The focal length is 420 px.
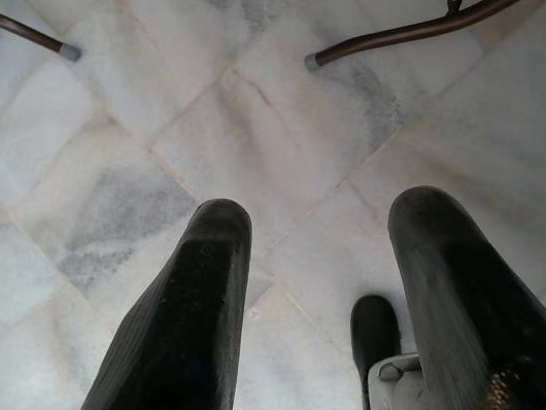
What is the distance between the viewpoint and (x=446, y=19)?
553mm

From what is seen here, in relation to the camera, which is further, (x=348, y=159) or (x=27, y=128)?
(x=27, y=128)

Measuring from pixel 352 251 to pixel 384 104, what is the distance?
0.240m

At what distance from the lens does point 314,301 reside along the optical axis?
645 mm

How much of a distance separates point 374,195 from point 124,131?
1.414 ft

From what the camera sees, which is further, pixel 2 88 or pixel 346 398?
pixel 2 88

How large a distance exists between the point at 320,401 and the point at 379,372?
273 mm

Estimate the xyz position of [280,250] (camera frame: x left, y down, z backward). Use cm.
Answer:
(-1.3, 7.2, -66.1)

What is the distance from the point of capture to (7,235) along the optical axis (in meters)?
0.737

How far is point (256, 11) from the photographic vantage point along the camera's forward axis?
2.337 feet

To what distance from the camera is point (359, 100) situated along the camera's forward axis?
66.7 cm

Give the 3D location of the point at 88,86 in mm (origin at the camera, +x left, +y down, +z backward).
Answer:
(323, -208, -745)

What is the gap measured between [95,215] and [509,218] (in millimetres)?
657

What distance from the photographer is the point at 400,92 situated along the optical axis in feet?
2.158

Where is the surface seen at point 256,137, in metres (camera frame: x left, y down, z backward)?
(0.027, -0.110, -0.687)

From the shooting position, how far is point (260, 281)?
66.1 cm

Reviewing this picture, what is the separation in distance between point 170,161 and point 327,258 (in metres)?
0.302

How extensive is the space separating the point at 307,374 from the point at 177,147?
1.360ft

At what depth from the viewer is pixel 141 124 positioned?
719 millimetres

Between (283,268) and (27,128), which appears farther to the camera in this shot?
(27,128)

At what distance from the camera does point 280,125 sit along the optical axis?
2.241ft
